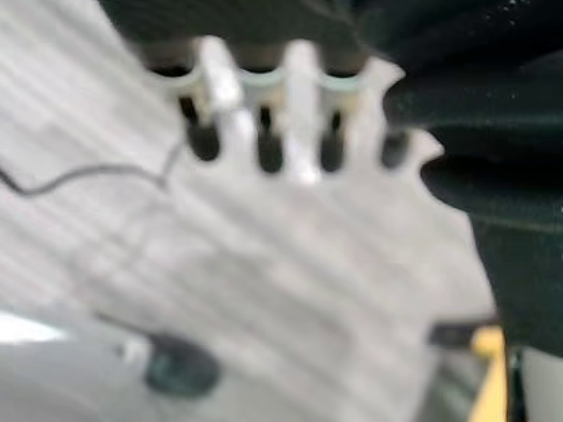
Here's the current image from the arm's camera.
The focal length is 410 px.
Taking depth into account, the surface at column 484, row 225 and the surface at column 305, row 4 are 0.05 m apart.
Along the camera's viewing axis, the surface at column 484, row 225 is 0.07 m out.
The surface at column 176, row 360 is at a depth of 0.52 m.
The actual distance between the surface at column 187, row 351 and the surface at column 106, row 317 is close to 0.11 m.
The surface at column 106, row 317 sits 0.51 m from the camera.
The surface at column 18, row 288 lies at a distance from the surface at column 178, row 226 of about 0.21 m.
The surface at column 305, row 4 has a depth from the camera of 0.09 m.
